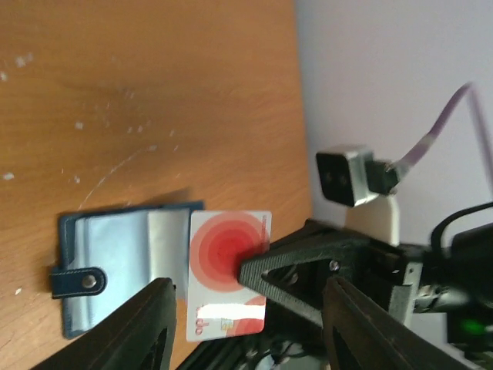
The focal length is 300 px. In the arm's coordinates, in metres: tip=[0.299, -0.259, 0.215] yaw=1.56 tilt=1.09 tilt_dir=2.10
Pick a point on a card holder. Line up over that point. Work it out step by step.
Card holder: at (115, 250)
Where the gripper would land: left of the image
Error right in the image ≈ 0.088 m
Error up in the image ≈ -0.017 m
Image right, in the arm's axes = (cos(yaw), sin(yaw)) = (cos(1.56), sin(1.56)) = (0.011, 1.000)
Image up, in the arm's axes = (-sin(yaw), cos(yaw)) = (-1.000, 0.011)
Move = error right × image right + error up × image up = 0.088 × (0.011, 1.000) + (-0.017) × (-1.000, 0.011) = (0.018, 0.088) m
Target = tip + move = (0.299, -0.259) + (0.018, 0.088) = (0.317, -0.171) m
Distance to move = √(0.018² + 0.088²) = 0.090 m
Lined up to begin with (within 0.02 m)? 0.090 ≥ 0.02, so no
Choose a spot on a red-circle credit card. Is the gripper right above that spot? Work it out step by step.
Red-circle credit card: at (225, 308)
Where the gripper would land: left of the image
Error right in the image ≈ 0.081 m
Error up in the image ≈ -0.042 m
Image right, in the arm's axes = (cos(yaw), sin(yaw)) = (cos(1.56), sin(1.56)) = (0.011, 1.000)
Image up, in the arm's axes = (-sin(yaw), cos(yaw)) = (-1.000, 0.011)
Move = error right × image right + error up × image up = 0.081 × (0.011, 1.000) + (-0.042) × (-1.000, 0.011) = (0.043, 0.081) m
Target = tip + move = (0.299, -0.259) + (0.043, 0.081) = (0.342, -0.178) m
Distance to move = √(0.043² + 0.081²) = 0.092 m
Lined up (within 0.02 m)? 0.092 ≥ 0.02, so no
